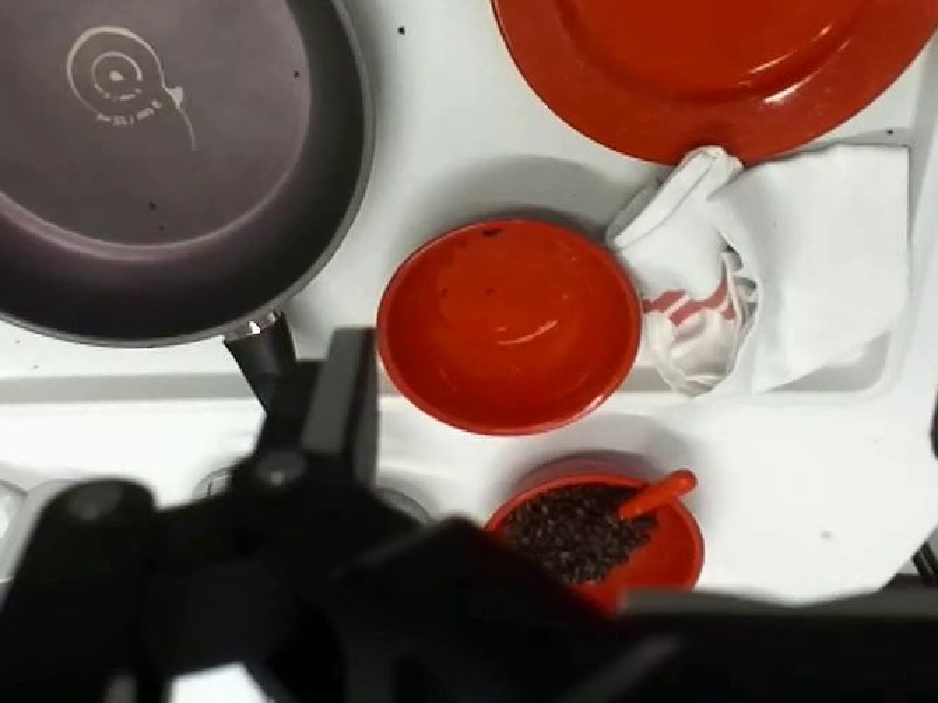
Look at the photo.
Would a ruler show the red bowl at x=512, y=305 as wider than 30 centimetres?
No.
